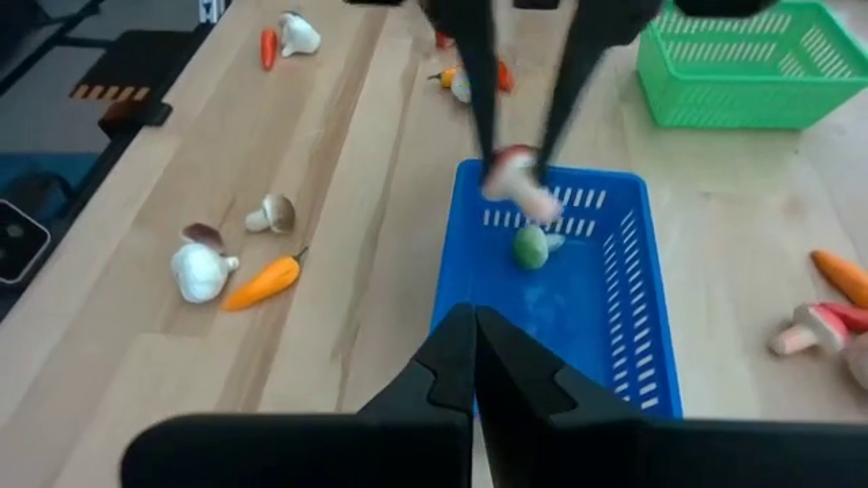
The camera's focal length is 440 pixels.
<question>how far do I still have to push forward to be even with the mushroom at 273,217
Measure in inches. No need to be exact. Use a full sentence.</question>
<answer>The remaining forward travel before the fingers are even with the mushroom at 273,217 is 8 inches.</answer>
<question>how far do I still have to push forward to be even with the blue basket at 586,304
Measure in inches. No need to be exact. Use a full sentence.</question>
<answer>The remaining forward travel before the fingers are even with the blue basket at 586,304 is 6 inches.</answer>
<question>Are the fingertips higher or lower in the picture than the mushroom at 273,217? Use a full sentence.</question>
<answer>The fingertips are lower in the picture.</answer>
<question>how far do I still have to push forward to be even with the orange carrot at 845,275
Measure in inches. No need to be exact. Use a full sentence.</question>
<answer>The remaining forward travel before the fingers are even with the orange carrot at 845,275 is 6 inches.</answer>
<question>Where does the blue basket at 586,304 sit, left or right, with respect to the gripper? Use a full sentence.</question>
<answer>To line up with the blue basket at 586,304, the gripper must shift right.</answer>
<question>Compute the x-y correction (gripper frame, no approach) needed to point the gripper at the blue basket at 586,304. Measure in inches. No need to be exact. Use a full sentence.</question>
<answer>The alignment correction needed for the blue basket at 586,304 in the tool frame is 3 inches right and 3 inches down.</answer>
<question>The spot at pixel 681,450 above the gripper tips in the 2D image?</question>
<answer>No.</answer>
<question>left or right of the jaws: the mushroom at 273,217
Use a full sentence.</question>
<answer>Relative to the end effector, the mushroom at 273,217 falls on the left.</answer>
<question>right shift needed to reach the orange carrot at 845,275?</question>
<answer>yes</answer>
